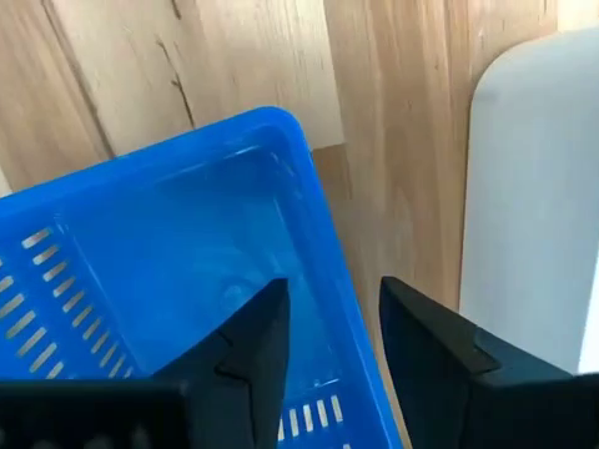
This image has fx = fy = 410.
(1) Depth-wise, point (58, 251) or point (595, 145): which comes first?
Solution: Point (595, 145) sits closer.
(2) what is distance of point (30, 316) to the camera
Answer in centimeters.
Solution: It's about 14.1 cm away.
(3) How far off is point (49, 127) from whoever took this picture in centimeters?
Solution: Maybe 15.1 cm.
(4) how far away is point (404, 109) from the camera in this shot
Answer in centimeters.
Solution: Its depth is about 16.1 cm.
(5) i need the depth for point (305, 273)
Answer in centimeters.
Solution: 17.7 cm.
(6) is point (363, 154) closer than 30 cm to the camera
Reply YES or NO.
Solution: YES.
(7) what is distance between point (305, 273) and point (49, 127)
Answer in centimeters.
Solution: It's about 11.6 cm.
